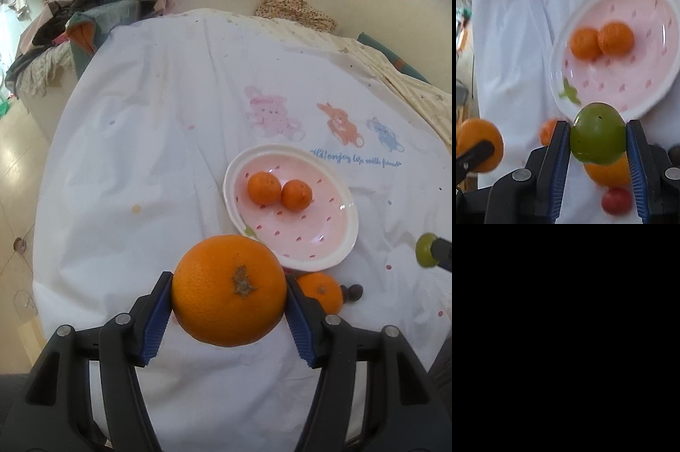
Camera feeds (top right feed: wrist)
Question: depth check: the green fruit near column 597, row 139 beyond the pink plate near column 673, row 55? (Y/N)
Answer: N

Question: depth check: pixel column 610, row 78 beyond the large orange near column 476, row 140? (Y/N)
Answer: Y

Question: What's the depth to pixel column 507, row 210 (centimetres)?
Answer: approx. 7.1 centimetres

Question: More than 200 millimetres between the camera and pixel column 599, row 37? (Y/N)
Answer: Y

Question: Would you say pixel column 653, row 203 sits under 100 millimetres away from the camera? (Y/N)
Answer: Y

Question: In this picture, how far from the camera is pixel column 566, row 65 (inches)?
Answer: approx. 13.5 inches

